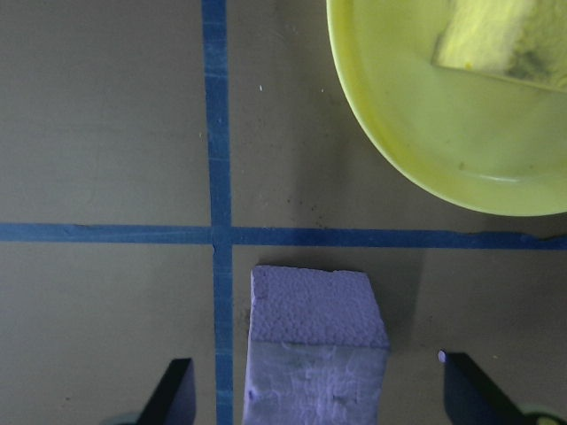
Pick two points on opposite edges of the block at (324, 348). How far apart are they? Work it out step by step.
True span ≈ 5.5 cm
Edges: (248, 344), (387, 353)
Span in the image = √((387 - 248)² + (353 - 344)²) = 139 px
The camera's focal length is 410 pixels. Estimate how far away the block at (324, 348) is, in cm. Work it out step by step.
Depth = focal length · true span / span in the image = 410 · 5.5 / 139 = 16.2 cm
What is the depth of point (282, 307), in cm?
18.0
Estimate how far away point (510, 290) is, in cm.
22.4
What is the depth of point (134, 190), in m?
0.196
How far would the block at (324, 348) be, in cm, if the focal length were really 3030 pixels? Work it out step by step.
Depth = focal length · true span / span in the image = 3030 · 5.5 / 139 = 119.9 cm
